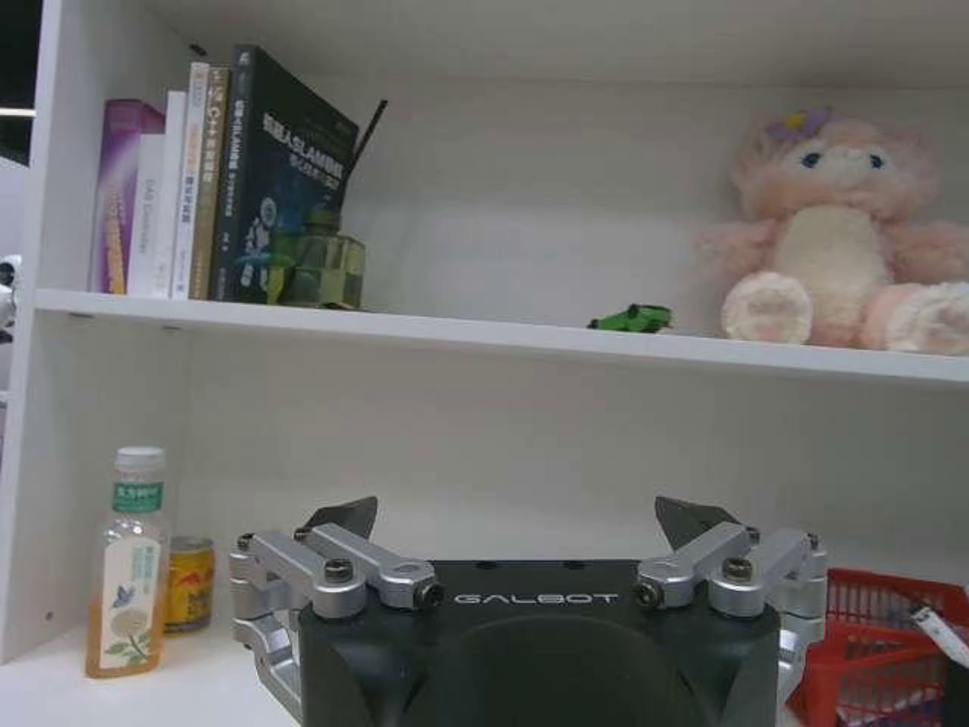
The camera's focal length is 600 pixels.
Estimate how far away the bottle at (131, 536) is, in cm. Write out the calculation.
Actual size ≈ 20.6 cm
Edge pixels: (122, 675), (138, 447)
Apparent size = √((138 − 122)² + (675 − 447)²) = 229 px
Depth = focal length × actual size / apparent size = 600 × 20.6 / 229 = 54.0 cm
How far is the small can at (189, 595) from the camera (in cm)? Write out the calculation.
Actual size ≈ 9.6 cm
Edge pixels: (187, 630), (193, 536)
Apparent size = √((193 − 187)² + (630 − 536)²) = 94 px
Depth = focal length × actual size / apparent size = 600 × 9.6 / 94 = 61.3 cm
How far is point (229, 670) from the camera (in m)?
0.565
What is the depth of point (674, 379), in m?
0.698
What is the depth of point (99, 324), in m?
0.616
